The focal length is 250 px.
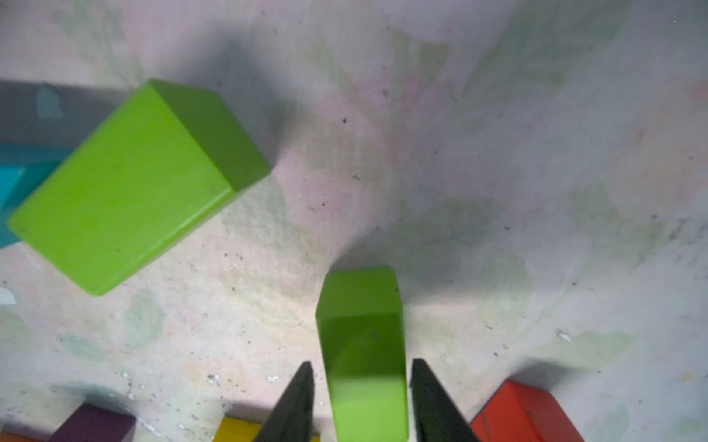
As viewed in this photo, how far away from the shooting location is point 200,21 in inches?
3.00

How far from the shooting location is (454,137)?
3.52 inches

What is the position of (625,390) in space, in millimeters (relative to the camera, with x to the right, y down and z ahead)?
(152, 86, 139)

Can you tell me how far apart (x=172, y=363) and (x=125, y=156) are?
0.369ft

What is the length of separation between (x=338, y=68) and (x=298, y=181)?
3.8 cm

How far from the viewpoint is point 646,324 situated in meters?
0.122

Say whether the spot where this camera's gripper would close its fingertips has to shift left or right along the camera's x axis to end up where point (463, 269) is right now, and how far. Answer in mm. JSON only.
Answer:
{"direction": "right", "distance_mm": 47}

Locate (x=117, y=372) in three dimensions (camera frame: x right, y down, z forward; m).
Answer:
(-0.125, 0.072, 0.131)

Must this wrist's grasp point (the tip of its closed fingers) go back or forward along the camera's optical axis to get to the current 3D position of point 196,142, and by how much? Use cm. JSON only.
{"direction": "back", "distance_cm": 3.5}

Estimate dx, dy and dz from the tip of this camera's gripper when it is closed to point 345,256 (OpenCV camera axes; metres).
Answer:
(-0.005, -0.038, 0.011)

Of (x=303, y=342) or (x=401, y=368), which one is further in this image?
(x=303, y=342)

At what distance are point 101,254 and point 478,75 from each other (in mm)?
126

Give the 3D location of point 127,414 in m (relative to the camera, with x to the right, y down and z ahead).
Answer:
(-0.131, 0.102, 0.143)

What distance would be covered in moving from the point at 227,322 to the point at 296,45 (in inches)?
4.46

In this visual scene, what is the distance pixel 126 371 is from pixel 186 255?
0.081m

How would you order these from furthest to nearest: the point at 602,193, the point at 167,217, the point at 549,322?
the point at 549,322
the point at 602,193
the point at 167,217

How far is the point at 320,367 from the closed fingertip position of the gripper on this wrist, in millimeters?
44

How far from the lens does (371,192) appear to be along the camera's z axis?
97mm

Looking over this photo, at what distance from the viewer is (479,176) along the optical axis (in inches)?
3.72

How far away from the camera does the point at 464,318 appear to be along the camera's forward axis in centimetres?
11.9

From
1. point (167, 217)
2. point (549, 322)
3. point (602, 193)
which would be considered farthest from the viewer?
point (549, 322)

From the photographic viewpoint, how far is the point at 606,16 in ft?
0.252

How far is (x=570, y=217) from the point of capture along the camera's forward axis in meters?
0.101

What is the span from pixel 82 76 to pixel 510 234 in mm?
163

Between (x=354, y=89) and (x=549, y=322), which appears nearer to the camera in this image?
(x=354, y=89)

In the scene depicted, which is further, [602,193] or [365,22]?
[602,193]

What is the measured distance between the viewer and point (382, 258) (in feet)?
0.351
